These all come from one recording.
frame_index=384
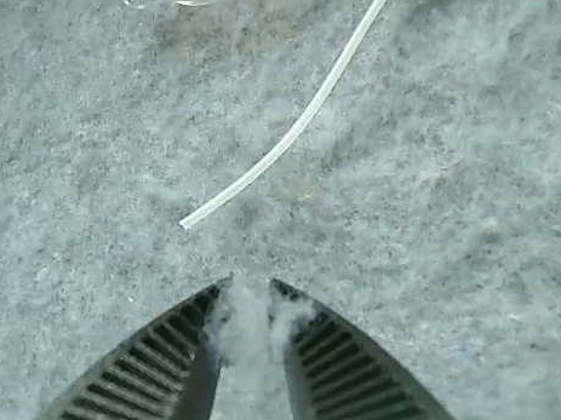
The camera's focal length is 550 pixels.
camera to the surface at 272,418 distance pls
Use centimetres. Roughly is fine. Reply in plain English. The camera is 16 centimeters from the surface at 272,418.
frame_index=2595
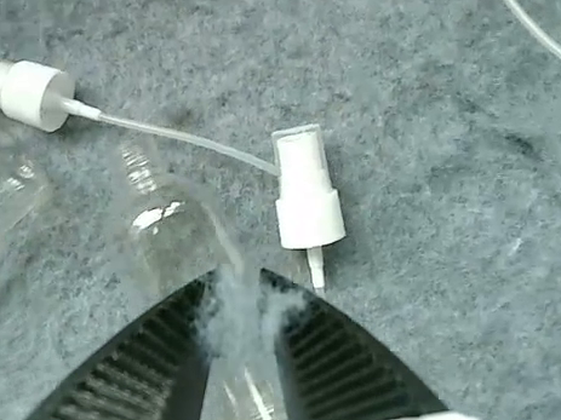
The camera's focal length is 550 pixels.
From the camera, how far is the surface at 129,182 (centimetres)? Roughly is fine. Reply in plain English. Roughly 21 centimeters from the viewpoint.
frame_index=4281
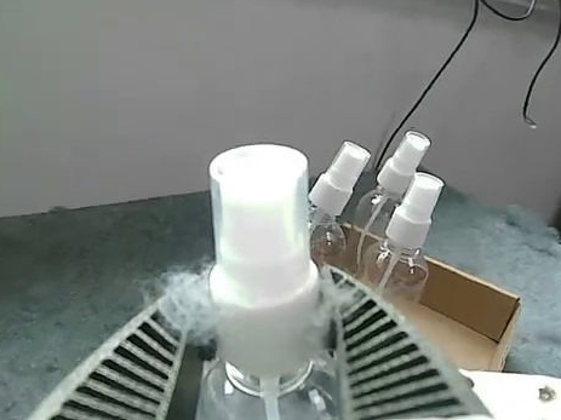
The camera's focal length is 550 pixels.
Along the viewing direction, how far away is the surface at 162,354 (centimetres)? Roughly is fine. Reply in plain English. The camera is 10 centimeters from the surface at 162,354.
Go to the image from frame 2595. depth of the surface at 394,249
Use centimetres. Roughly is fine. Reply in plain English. Around 21 centimeters.
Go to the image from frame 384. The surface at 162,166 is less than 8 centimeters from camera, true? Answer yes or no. No
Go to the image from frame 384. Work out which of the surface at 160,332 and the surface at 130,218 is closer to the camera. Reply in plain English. Going with the surface at 160,332.
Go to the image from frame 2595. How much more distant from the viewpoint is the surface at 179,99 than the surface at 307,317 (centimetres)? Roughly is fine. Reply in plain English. Around 10 centimeters, I think.
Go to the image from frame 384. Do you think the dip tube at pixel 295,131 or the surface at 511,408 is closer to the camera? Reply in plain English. The surface at 511,408 is nearer.
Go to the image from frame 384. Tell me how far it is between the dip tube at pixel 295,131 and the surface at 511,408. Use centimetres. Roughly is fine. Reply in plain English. Straight line: 10 centimeters.
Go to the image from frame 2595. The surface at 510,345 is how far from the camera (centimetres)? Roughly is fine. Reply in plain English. 20 centimeters from the camera.
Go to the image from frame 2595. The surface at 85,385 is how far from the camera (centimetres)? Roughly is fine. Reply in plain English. Maybe 9 centimeters.
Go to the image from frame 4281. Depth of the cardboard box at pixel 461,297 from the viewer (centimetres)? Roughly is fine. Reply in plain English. Close to 44 centimeters.
